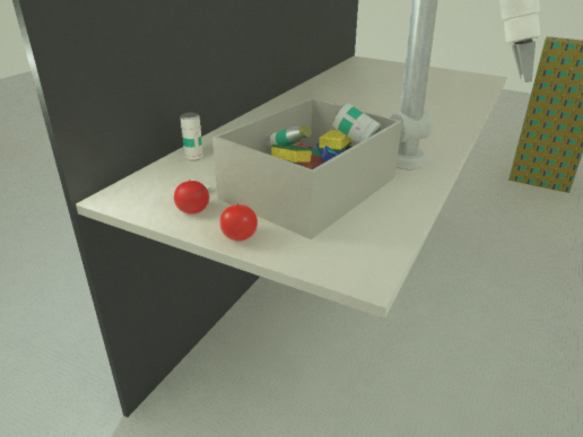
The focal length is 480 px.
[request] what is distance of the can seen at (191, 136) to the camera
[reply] 1.40 metres
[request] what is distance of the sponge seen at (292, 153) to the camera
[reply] 1.20 metres
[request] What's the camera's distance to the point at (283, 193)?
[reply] 1.08 metres
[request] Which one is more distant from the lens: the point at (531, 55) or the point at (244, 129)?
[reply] The point at (244, 129)
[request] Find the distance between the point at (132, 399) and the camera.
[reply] 1.64 metres
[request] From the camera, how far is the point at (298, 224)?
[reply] 1.09 metres
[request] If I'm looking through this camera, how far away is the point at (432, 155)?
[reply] 1.49 metres
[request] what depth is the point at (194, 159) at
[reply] 1.44 metres
